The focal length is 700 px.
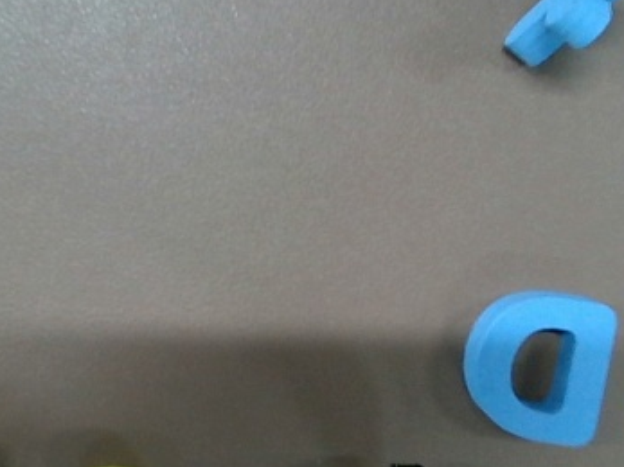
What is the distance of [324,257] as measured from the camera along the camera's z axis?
151 millimetres

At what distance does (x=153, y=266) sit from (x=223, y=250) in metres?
0.015

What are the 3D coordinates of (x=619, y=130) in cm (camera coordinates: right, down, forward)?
(6.6, -2.2, 15.8)

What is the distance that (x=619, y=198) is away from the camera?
160 millimetres

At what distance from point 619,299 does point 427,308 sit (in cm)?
4.3

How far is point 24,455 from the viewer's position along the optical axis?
0.145m

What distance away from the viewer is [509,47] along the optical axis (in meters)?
0.150

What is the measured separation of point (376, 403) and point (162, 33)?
92 millimetres

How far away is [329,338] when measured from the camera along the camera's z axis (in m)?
0.153

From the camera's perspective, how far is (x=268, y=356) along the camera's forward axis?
0.151 meters

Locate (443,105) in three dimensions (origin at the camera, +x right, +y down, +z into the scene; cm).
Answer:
(2.7, -2.7, 15.2)

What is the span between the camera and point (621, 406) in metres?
0.165

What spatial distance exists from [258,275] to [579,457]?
0.083 m

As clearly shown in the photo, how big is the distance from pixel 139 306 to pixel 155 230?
0.65 inches

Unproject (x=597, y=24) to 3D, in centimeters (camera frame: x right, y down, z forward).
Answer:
(5.1, -3.8, 13.1)

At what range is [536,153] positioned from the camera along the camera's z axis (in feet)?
0.511

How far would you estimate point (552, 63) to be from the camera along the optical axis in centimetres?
15.4
